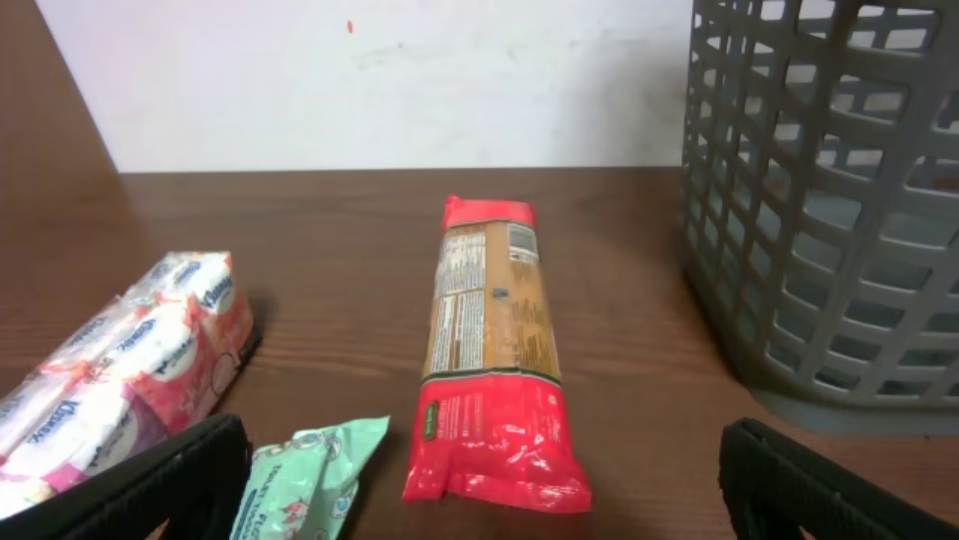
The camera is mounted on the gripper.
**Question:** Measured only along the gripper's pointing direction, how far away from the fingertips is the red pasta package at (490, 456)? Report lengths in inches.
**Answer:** 4.2 inches.

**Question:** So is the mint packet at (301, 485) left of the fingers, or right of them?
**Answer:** Left.

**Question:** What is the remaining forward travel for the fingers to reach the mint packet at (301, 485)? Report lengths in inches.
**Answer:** 3.1 inches.

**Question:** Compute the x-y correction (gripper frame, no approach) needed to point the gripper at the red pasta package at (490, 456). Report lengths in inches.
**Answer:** Right 0.2 inches, down 4.7 inches.

